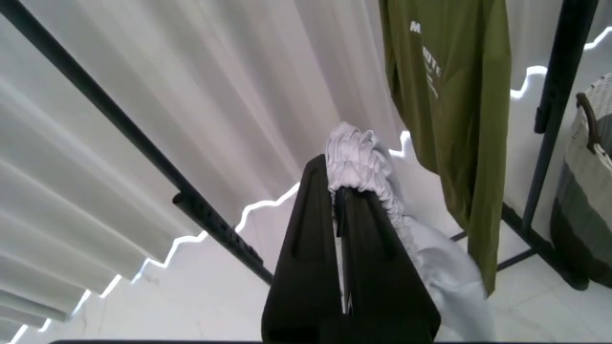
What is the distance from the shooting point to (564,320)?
831mm

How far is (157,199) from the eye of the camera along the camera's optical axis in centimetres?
125.1

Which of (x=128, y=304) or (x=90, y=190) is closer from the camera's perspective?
(x=90, y=190)

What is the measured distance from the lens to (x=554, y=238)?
3.030ft

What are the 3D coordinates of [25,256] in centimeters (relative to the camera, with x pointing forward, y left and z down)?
(118.0, 107.2, 32.7)

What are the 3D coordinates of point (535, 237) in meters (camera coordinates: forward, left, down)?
(0.958, -0.715, 0.204)

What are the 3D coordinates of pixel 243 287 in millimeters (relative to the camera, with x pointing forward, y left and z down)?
(1212, 239, 451)

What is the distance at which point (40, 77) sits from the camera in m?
0.85

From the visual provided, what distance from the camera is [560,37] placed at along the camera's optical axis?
21.54 inches

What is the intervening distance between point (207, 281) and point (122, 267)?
0.43m

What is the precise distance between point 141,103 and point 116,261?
0.77 meters

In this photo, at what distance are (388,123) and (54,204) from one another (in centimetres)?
132.3

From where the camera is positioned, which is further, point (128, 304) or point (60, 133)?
point (128, 304)

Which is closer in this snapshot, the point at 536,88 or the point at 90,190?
the point at 90,190

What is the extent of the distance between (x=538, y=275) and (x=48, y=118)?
1.54 m

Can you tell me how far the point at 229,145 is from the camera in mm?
1201

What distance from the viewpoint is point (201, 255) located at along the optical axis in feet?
4.56

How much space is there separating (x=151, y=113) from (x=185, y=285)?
2.410ft

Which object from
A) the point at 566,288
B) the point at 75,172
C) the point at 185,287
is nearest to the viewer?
the point at 566,288

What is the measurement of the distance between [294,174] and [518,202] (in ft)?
2.80

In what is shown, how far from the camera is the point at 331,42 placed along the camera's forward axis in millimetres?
1063

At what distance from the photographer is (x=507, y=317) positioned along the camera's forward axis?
876mm

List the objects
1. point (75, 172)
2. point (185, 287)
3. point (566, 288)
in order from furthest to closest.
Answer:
point (185, 287) → point (75, 172) → point (566, 288)
